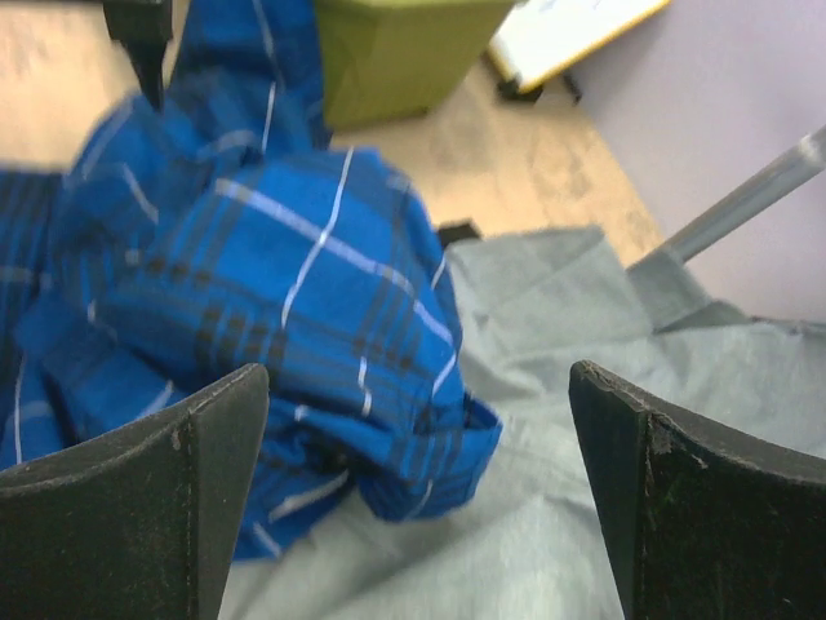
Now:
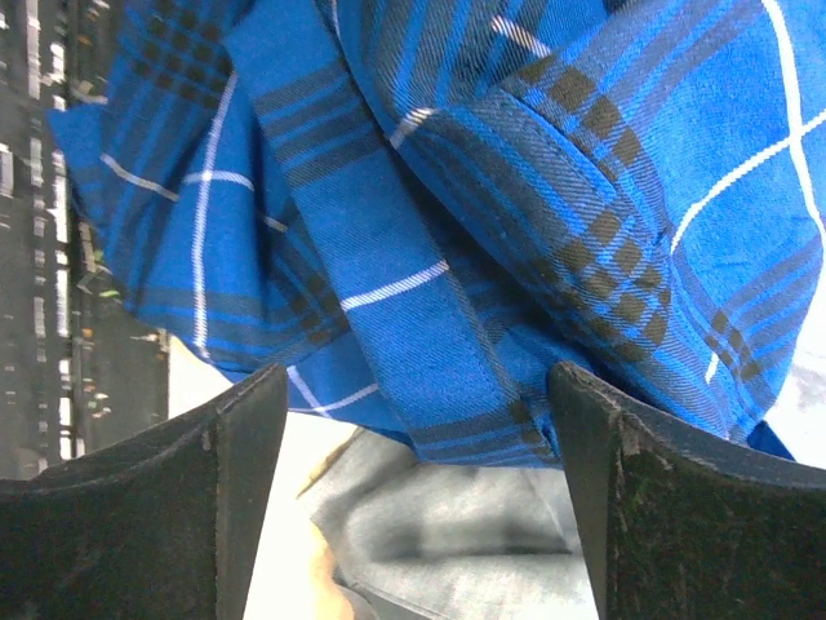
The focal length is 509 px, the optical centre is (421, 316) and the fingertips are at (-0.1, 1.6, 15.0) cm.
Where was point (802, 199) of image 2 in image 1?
[355, 264]
